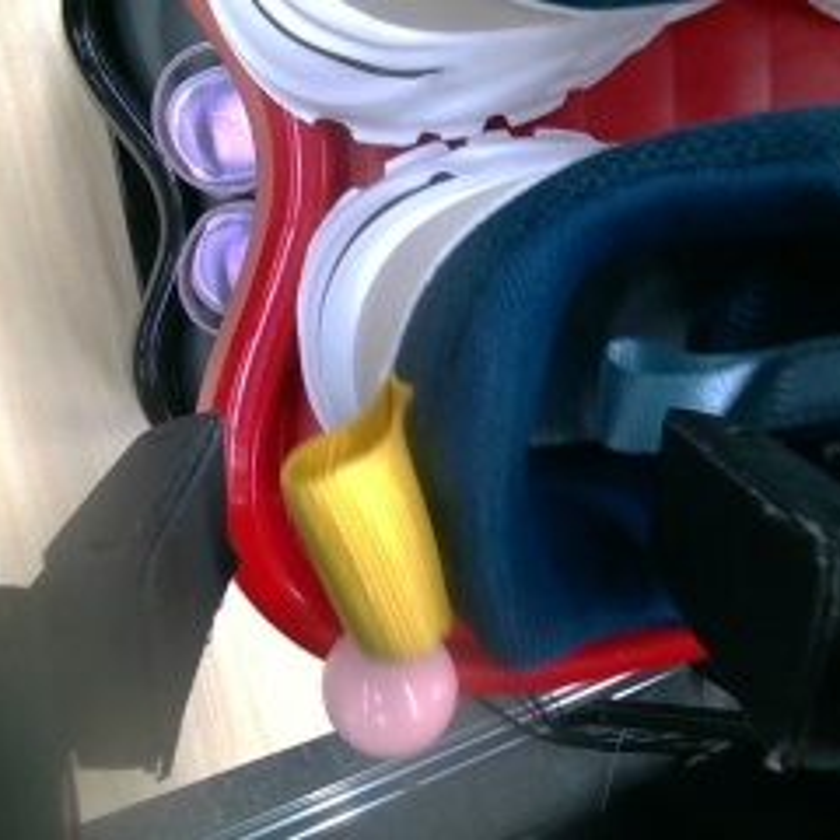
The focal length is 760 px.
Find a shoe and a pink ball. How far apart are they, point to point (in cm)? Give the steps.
Shoe: at (404, 68), depth ≈ 13.9 cm
Pink ball: at (386, 698), depth ≈ 16.3 cm
Offset across the image ≈ 12.4 cm
Depth offset = 16.3 - 13.9 = 2.4 cm
Distance = sqrt(offset across the image^2 + depth offset^2) = sqrt(12.4^2 + 2.4^2) = 12.6 cm
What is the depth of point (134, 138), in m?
0.346
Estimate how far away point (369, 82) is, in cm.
14.3
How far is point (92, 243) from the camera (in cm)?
44.6
